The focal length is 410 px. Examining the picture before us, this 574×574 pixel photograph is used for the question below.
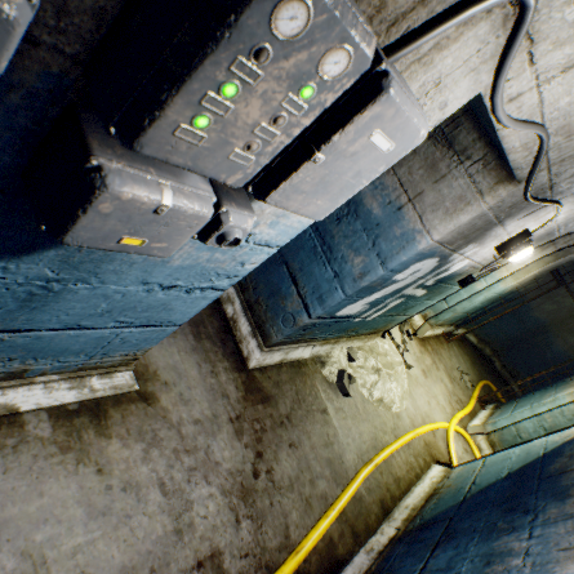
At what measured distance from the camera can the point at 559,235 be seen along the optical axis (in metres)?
3.74

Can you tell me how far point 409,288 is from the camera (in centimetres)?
326

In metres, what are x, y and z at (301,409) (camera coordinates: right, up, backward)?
(0.13, -1.00, -3.26)

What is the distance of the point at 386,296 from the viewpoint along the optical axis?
3.17m

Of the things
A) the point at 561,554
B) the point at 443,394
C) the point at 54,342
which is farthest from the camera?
the point at 443,394

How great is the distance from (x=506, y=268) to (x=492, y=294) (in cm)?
48

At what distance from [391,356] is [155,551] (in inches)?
135

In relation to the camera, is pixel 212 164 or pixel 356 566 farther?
pixel 356 566

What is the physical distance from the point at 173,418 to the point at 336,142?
198cm

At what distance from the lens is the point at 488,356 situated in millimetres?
9375

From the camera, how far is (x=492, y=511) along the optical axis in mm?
2591

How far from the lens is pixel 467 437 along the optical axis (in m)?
5.50

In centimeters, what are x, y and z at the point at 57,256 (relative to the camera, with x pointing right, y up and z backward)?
(-60, 7, -117)

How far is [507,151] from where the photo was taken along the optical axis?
169 cm

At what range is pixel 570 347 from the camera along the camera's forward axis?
8.75 meters

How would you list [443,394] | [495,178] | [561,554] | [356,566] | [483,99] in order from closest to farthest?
[483,99] → [561,554] → [495,178] → [356,566] → [443,394]

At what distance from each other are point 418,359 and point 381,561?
138 inches

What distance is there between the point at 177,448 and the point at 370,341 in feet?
9.44

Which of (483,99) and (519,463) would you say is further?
(519,463)

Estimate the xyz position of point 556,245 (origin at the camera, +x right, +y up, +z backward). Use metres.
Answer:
(3.68, 0.55, -5.34)

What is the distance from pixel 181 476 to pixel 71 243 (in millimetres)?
1764

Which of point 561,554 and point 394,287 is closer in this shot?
point 561,554

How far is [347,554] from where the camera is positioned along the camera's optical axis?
9.04 ft
